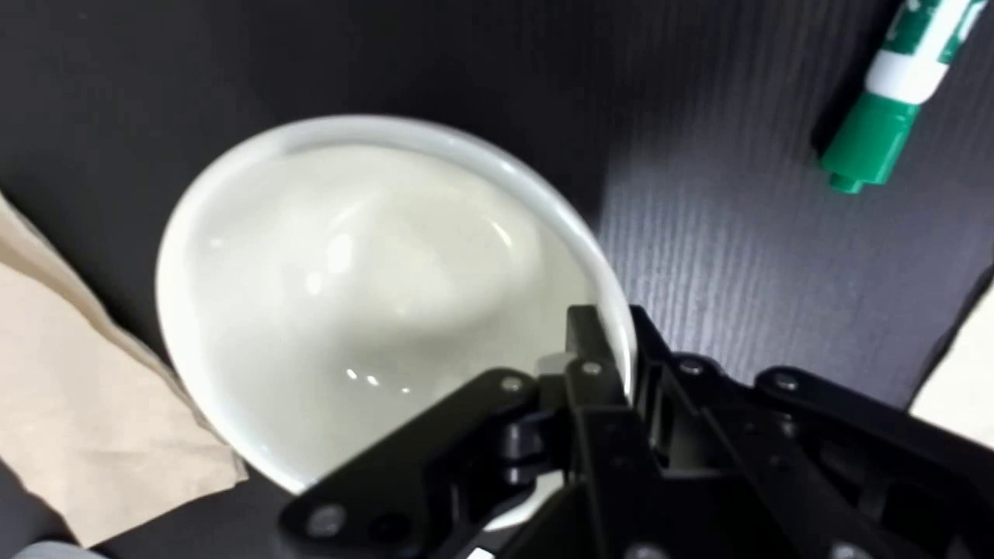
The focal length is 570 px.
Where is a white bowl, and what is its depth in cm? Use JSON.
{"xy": [381, 258], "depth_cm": 19.2}
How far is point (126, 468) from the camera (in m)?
0.268
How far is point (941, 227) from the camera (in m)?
0.187
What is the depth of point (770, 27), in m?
0.162
